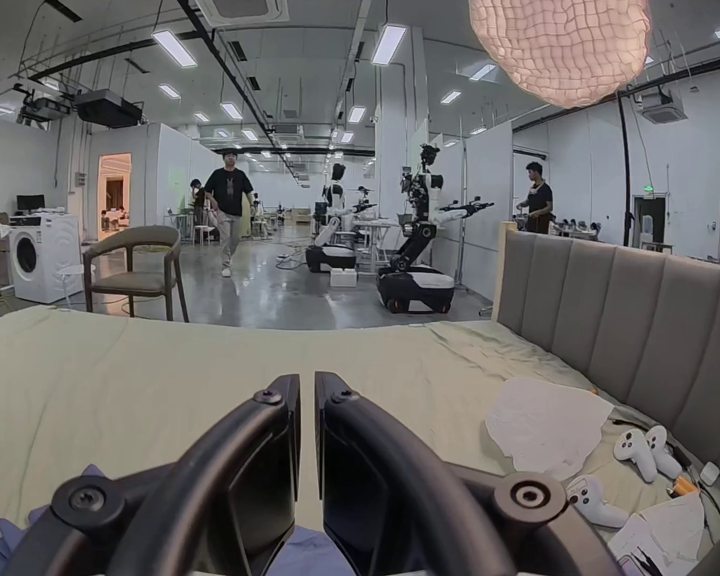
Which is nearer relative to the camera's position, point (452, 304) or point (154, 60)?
point (452, 304)

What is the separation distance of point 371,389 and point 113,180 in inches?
333.59

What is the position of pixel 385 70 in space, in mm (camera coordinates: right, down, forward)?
(720, -4541, 5296)

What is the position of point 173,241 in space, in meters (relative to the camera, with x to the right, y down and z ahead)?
(-1.202, -0.275, 1.684)

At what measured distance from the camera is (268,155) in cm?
715.3

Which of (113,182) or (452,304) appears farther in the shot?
(113,182)

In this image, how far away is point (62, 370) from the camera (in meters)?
0.492

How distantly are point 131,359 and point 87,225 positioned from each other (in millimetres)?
8048

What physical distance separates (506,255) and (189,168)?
8.055 m

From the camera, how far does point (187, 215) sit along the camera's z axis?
6188 mm

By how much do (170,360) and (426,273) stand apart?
238.7 centimetres

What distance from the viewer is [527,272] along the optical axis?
94.8cm

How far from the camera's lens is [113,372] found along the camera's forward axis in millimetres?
566

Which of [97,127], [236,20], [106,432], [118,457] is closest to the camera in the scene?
[118,457]

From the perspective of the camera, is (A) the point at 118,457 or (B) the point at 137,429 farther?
(B) the point at 137,429

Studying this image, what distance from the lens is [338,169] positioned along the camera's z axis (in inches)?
160.83

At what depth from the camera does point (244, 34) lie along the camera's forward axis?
186.56 inches

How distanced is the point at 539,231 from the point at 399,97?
13.287 feet

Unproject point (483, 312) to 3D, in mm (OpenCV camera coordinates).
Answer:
(1171, 256, 2737)

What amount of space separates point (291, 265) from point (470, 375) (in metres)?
4.123

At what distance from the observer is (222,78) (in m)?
5.693

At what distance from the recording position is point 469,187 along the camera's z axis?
10.581ft

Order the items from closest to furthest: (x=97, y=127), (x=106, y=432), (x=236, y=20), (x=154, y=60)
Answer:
(x=106, y=432), (x=236, y=20), (x=154, y=60), (x=97, y=127)
